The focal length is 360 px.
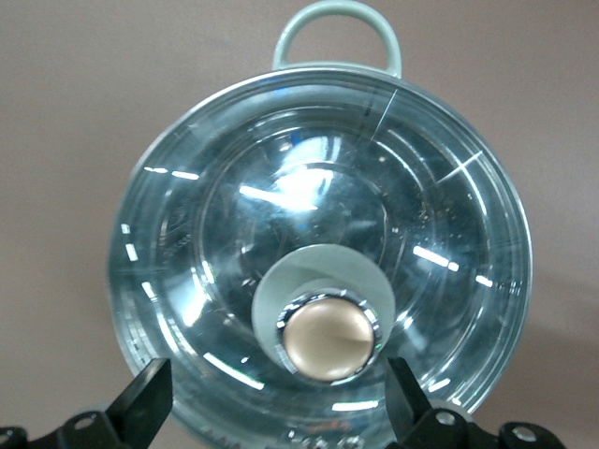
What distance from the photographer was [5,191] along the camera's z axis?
0.337 meters

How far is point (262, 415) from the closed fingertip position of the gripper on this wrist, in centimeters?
8.9

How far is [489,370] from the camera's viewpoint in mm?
213

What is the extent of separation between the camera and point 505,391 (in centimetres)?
37.6

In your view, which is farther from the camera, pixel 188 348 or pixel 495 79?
pixel 495 79

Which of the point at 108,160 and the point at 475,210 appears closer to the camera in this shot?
the point at 475,210

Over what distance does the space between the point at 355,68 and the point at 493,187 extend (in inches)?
3.93

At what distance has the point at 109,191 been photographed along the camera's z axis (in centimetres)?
33.7

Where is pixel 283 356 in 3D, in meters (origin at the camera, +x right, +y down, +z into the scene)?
(-0.008, 0.056, 0.157)

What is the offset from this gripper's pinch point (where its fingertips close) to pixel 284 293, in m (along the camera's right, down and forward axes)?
(0.002, -0.032, 0.004)

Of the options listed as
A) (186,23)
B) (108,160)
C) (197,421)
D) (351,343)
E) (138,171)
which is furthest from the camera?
(108,160)

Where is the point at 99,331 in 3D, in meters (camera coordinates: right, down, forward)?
(-0.206, 0.105, 0.366)

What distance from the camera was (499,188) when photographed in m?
0.197

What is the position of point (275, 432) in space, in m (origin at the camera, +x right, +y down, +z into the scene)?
(-0.017, 0.129, 0.227)

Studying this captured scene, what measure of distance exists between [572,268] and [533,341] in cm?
8.2

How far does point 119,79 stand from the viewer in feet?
1.037

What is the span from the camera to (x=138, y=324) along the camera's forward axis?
218 millimetres

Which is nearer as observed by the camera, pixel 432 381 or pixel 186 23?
pixel 432 381

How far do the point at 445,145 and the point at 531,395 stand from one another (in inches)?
12.71

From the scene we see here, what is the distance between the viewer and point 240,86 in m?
0.192

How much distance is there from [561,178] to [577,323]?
0.489ft

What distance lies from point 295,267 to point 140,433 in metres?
0.087

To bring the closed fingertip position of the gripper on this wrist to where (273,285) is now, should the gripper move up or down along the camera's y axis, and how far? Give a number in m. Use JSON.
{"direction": "up", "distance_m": 0.035}

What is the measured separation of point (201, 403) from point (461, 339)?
6.64 inches

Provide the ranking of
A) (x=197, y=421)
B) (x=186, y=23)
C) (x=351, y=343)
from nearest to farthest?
(x=351, y=343) → (x=197, y=421) → (x=186, y=23)

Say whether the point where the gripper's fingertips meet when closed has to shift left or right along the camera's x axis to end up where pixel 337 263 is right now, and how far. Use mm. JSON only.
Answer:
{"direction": "right", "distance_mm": 27}

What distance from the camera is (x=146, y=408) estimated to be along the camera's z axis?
4.96 inches
